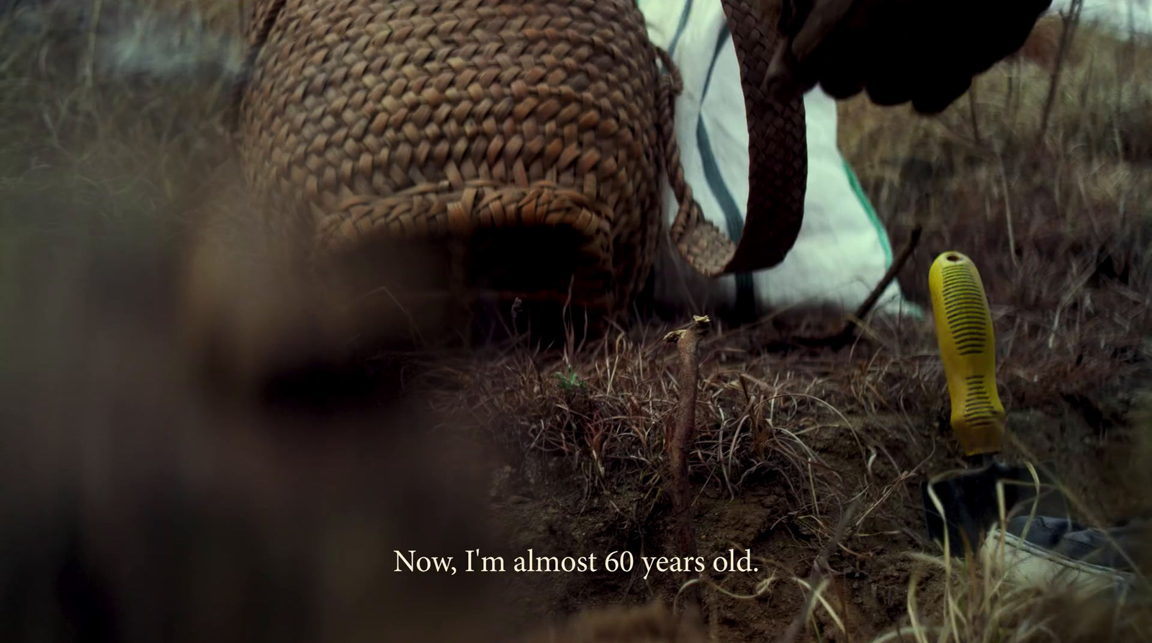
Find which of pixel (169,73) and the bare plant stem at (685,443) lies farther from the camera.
pixel (169,73)

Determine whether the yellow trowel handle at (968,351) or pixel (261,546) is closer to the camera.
pixel (261,546)

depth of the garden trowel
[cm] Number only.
73.0

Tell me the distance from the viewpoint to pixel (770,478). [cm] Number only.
82.2

